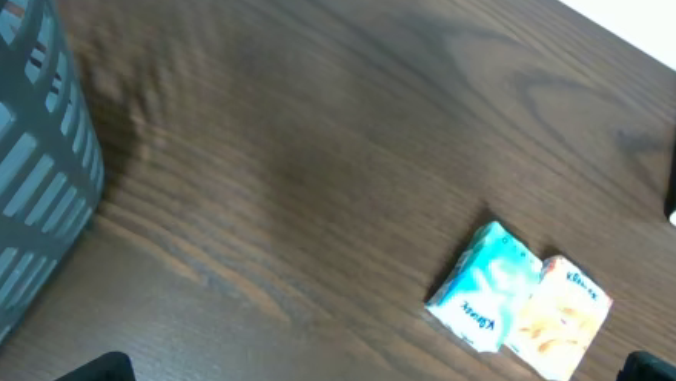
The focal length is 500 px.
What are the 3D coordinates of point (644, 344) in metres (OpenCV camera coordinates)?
(0.241, 0.121, 0.370)

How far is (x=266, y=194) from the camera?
34.5 centimetres

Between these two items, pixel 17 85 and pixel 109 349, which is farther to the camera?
pixel 109 349

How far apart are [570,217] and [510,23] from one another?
0.174m

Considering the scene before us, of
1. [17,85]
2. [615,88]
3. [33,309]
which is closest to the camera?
[17,85]

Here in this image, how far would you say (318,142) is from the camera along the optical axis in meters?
0.362

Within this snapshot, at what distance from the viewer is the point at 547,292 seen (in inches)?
13.20

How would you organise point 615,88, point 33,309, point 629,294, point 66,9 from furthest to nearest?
point 615,88, point 629,294, point 66,9, point 33,309

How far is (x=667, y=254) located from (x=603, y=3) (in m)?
0.225

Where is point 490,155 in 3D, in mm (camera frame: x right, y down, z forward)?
(121, -27, 388)

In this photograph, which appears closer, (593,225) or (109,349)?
(109,349)

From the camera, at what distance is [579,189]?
1.298ft

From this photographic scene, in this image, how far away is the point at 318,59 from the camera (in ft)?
1.248

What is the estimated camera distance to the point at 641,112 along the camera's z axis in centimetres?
42.9

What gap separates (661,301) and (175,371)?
1.212ft

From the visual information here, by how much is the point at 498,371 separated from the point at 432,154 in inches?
6.49

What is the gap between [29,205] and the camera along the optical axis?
0.796 ft

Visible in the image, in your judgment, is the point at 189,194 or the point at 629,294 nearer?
the point at 189,194

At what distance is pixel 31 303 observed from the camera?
0.301m

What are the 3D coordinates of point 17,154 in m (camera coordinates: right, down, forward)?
(-0.132, -0.015, 0.215)

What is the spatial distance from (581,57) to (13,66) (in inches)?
16.50

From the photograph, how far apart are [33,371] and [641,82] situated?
516 millimetres

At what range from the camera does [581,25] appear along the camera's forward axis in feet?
1.448
